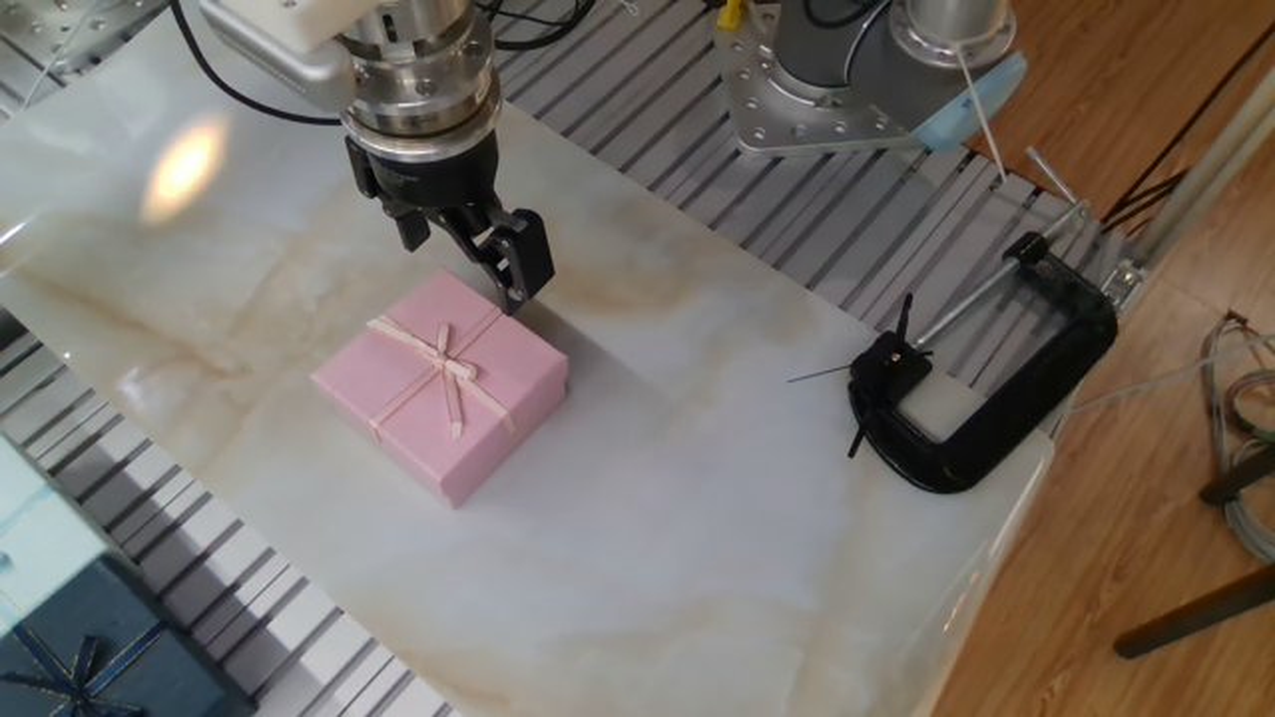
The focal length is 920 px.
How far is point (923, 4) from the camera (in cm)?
80.0
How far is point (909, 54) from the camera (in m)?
0.841
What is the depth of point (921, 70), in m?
0.845
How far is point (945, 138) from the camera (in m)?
0.880
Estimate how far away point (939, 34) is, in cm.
81.1
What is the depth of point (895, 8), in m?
0.856
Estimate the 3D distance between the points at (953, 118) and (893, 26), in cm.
10.1
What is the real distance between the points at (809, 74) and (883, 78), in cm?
10.8
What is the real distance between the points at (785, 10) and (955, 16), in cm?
21.7
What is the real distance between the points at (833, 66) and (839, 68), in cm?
0.9
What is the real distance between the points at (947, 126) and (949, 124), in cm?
0.3
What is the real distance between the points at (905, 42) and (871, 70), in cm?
6.5
